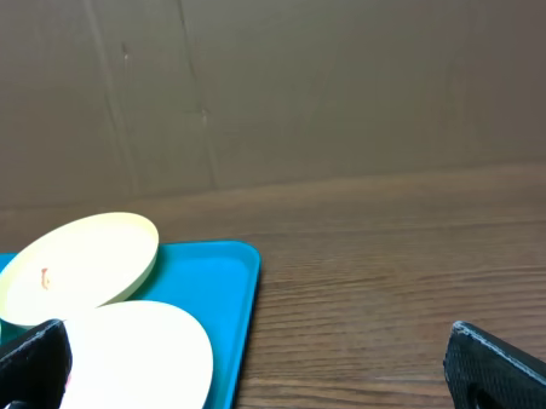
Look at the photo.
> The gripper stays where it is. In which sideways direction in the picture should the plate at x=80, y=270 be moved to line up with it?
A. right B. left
A
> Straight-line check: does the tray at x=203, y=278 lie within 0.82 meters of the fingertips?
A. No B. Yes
B
